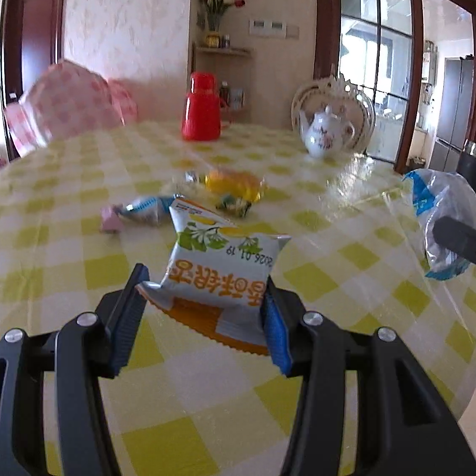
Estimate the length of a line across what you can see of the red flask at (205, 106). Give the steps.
Real size ≈ 11.8 cm
Endpoints: (185, 106), (220, 107)
Size in the image = √((220 - 185)² + (107 - 106)²) = 35 px
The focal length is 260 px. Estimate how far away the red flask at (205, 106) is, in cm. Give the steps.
Depth = focal length × real size / size in the image = 260 × 11.8 / 35 = 87.7 cm
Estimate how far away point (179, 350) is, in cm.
20.7
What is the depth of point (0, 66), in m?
1.702
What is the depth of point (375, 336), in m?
0.059
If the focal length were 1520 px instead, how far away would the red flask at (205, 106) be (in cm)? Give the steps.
Depth = focal length × real size / size in the image = 1520 × 11.8 / 35 = 512.5 cm
